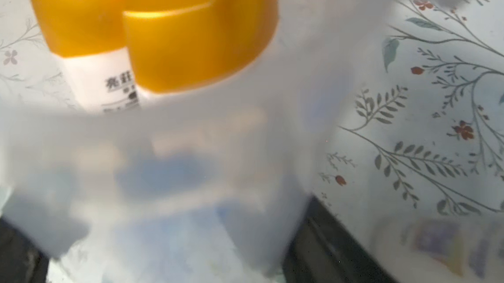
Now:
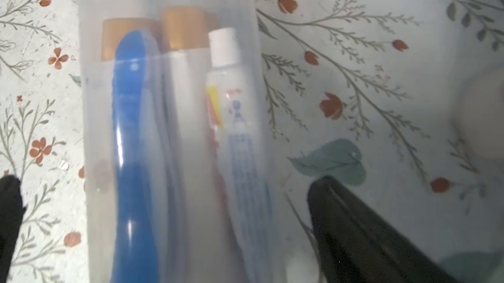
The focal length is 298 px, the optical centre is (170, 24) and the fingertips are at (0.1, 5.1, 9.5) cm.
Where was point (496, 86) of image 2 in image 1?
[399, 231]
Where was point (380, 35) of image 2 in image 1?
[328, 169]
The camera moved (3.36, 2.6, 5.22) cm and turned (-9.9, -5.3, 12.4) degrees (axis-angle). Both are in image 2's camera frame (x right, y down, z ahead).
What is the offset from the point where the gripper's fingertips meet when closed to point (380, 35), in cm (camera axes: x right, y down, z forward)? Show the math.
In image 1: (328, 169)
Lens distortion: small, but non-square pixels can throw off triangulation
Depth by eye: about 15.9 cm
Right of the camera = (x - centre x) * depth / focal length = (380 - 170) * 15.9 / 298 = 11.2 cm
Down from the camera = (y - centre y) * depth / focal length = (35 - 24) * 15.9 / 298 = 0.6 cm
From the fingertips = (right, down, depth) - fingertips = (11.2, 0.6, 15.9) - (0.1, 5.1, 9.5) = (11.1, -4.5, 6.4) cm
Is that point where the fingertips would close? no
